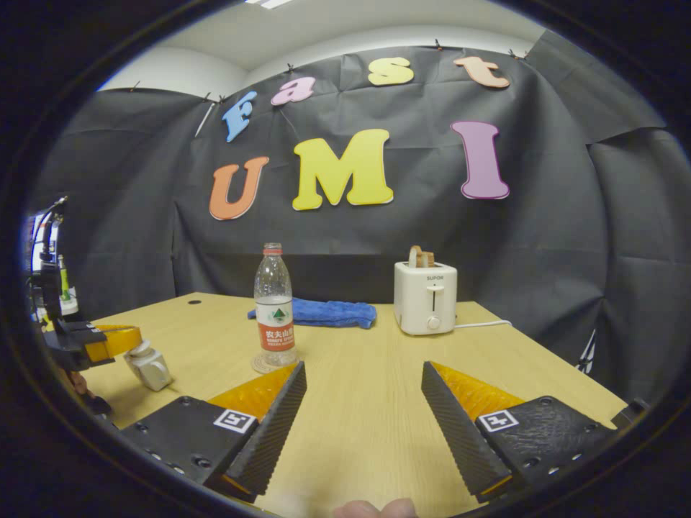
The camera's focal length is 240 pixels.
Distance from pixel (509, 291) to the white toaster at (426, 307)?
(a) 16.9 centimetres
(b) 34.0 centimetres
(b)
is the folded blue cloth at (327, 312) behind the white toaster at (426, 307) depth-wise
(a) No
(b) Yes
(b)
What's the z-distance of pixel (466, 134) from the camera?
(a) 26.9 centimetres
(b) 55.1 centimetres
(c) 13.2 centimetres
(b)
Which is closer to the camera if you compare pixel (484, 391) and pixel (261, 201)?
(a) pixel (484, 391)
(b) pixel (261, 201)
(a)
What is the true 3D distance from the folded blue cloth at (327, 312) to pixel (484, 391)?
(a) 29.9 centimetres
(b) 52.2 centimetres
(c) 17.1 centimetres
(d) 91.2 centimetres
(b)
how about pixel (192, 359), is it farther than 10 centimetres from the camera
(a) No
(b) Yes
(b)
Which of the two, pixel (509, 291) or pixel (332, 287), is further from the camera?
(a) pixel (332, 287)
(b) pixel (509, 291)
(a)
